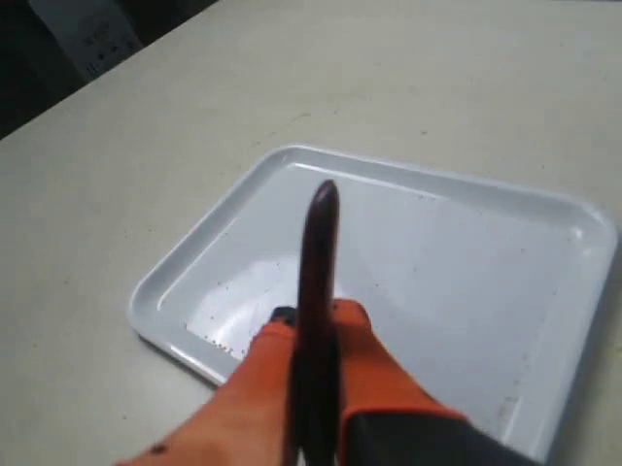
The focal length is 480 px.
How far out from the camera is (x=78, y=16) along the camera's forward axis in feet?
4.012

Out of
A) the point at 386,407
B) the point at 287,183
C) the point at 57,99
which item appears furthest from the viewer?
the point at 57,99

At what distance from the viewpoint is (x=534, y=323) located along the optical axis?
24.8 centimetres

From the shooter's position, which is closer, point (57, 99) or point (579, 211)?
point (579, 211)

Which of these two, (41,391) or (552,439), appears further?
(41,391)

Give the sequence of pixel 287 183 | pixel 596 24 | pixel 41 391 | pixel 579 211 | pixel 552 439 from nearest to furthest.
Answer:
pixel 552 439 → pixel 579 211 → pixel 41 391 → pixel 287 183 → pixel 596 24

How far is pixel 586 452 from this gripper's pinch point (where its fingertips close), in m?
0.157

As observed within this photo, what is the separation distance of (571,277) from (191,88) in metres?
0.450

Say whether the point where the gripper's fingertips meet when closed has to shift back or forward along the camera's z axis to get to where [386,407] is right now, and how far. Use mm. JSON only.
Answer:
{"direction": "back", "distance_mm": 48}

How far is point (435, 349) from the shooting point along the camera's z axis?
0.252m

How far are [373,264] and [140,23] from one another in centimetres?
135.8

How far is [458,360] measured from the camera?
0.245 m

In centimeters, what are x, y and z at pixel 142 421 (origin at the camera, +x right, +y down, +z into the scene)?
(-9.3, 11.7, 27.0)

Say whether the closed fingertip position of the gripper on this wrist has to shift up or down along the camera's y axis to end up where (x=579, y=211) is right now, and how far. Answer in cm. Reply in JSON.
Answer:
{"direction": "up", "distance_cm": 3.5}

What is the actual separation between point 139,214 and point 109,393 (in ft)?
0.542

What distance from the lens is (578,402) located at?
0.715ft

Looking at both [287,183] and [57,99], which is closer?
[287,183]

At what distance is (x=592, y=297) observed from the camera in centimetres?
24.1

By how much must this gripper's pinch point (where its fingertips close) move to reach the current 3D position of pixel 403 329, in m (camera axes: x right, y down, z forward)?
(0.050, 0.031, 0.145)

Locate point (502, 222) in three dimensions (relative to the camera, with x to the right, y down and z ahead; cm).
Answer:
(12.0, 0.6, 29.9)

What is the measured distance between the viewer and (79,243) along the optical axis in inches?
15.93

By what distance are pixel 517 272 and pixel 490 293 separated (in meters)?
0.021

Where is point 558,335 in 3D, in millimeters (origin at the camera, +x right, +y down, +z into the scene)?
(121, 60, 236)

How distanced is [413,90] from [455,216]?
0.541 ft

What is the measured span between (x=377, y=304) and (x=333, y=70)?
30.1 centimetres

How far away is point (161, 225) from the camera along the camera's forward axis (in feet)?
1.284

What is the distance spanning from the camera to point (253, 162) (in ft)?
1.384
